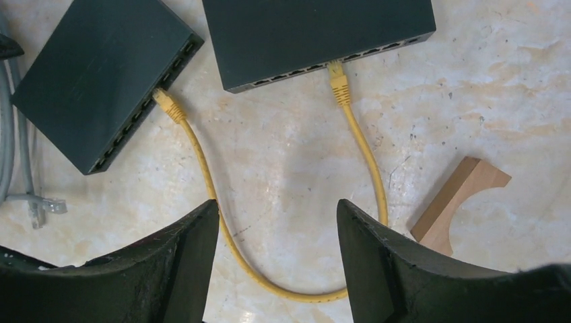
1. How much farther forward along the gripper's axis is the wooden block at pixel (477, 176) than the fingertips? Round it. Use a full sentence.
Looking down the gripper's axis, the fingertips are behind the wooden block at pixel (477, 176) by 0.04m.
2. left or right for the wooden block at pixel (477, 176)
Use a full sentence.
Relative to the gripper, the wooden block at pixel (477, 176) is on the right.
